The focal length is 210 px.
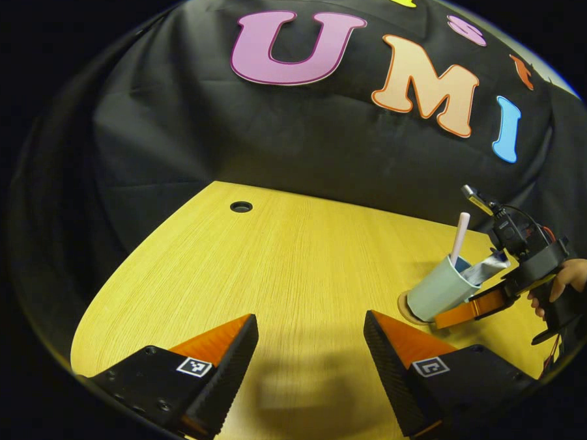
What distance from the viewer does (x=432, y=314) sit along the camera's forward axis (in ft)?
0.78

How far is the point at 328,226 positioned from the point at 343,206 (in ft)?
0.46

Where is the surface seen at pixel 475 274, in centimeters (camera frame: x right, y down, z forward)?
(24.7, 8.2, 19.6)

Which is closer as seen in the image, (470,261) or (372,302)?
(372,302)

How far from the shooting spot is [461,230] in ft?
0.71

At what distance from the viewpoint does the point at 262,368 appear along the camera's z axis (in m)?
0.18

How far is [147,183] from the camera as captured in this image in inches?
20.30

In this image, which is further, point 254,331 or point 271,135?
point 271,135

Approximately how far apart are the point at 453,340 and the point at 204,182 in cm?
74.1

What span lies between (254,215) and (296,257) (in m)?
0.17

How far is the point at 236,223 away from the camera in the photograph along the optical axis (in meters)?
0.44

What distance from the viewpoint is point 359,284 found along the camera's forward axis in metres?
0.33

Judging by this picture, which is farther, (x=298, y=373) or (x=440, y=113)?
(x=440, y=113)

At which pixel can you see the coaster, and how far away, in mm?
(404, 308), 283 mm

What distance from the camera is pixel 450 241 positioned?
20.76 inches

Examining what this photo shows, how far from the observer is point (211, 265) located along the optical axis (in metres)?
0.32

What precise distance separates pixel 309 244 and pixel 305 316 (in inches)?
7.17

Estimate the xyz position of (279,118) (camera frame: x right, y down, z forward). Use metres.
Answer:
(-0.039, -0.288, 0.463)

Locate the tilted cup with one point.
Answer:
(437, 291)
